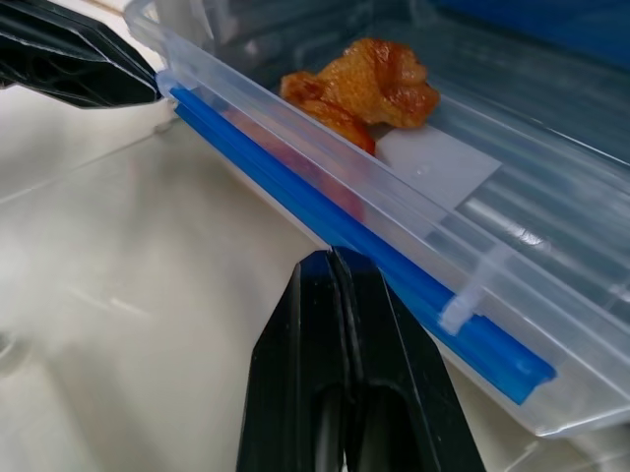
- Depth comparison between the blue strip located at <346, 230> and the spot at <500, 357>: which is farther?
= blue strip located at <346, 230>
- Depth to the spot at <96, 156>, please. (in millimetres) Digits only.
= 245
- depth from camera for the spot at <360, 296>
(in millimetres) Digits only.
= 70
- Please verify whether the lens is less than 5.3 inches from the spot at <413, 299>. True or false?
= true
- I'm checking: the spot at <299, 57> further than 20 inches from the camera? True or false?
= false
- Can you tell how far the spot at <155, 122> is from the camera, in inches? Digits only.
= 10.6
